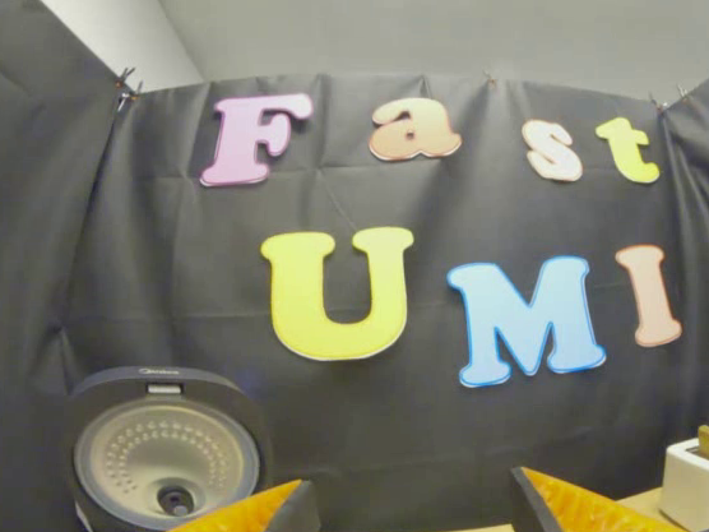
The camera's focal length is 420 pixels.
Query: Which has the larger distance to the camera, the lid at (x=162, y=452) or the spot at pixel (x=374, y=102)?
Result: The spot at pixel (x=374, y=102)
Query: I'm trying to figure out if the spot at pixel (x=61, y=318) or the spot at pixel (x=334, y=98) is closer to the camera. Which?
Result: The spot at pixel (x=61, y=318)
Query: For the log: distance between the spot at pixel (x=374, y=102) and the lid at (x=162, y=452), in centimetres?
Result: 121 centimetres
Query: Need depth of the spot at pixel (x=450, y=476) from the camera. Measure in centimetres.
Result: 77 centimetres
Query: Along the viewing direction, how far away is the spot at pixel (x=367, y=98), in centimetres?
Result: 122 centimetres
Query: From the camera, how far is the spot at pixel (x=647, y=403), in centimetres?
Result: 81 centimetres
